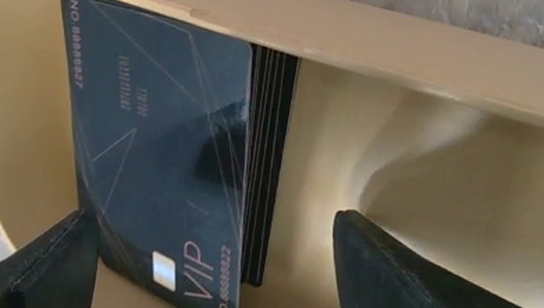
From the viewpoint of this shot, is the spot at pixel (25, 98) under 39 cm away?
Yes.
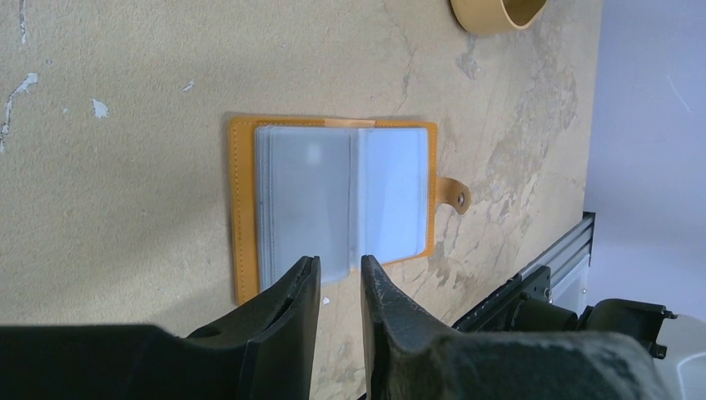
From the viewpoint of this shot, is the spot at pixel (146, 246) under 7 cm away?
No.
